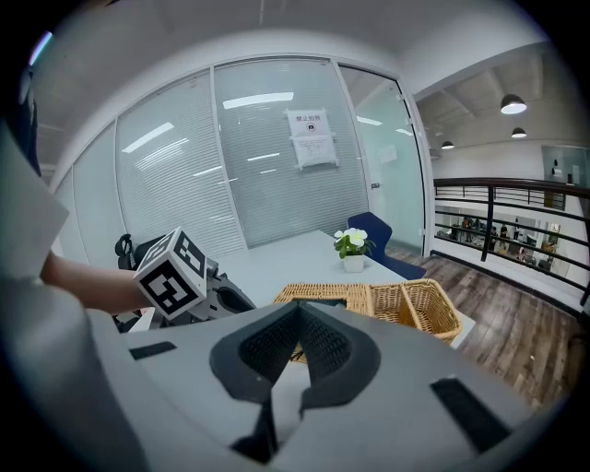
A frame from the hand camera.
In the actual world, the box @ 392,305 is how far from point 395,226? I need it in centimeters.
209.5 cm
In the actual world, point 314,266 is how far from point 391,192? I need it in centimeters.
190.0 cm
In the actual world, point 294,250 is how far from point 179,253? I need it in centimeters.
67.0 cm
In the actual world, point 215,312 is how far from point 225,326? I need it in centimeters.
12.3 cm
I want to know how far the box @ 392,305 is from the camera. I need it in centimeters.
23.4 cm
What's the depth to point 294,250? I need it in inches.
30.7 in
